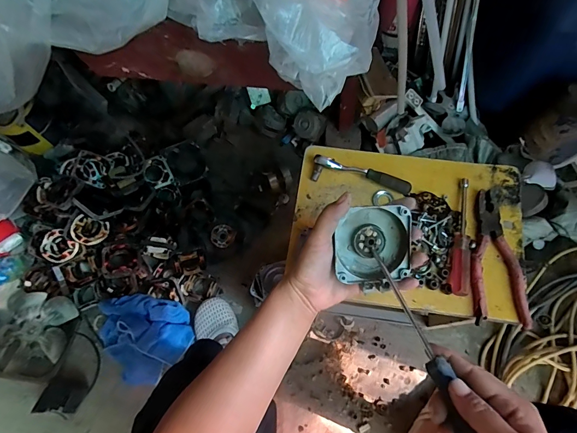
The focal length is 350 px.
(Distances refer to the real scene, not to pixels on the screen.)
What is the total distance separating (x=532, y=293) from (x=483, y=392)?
722mm

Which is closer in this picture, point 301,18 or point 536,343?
point 301,18

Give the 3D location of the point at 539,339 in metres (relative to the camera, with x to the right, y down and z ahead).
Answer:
(0.603, 0.295, 0.816)

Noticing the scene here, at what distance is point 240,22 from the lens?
0.365 m

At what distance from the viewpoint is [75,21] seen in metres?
0.367

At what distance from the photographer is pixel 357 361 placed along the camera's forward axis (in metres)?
0.847

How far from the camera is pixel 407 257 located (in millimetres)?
375

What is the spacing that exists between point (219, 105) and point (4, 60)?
0.653 metres

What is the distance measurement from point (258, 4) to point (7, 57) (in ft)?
0.969

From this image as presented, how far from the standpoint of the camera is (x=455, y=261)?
18.53 inches

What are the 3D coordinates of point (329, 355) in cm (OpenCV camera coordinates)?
(10.2, 33.9, 85.8)

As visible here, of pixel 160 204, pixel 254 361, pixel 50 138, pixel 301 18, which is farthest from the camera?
pixel 50 138

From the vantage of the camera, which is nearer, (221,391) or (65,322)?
(221,391)

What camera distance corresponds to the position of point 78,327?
3.008 feet

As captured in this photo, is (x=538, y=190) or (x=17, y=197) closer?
(x=17, y=197)

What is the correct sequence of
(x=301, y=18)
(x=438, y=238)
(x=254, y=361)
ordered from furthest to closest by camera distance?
(x=438, y=238) > (x=254, y=361) > (x=301, y=18)

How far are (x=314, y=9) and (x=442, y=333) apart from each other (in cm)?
81.5

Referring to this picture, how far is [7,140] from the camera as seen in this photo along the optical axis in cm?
106.1

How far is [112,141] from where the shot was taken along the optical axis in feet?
3.396

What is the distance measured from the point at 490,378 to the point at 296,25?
0.355m

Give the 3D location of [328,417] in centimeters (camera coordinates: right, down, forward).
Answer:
(9.5, 46.4, 80.9)

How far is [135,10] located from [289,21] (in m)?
0.150

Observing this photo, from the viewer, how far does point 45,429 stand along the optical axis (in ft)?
2.665
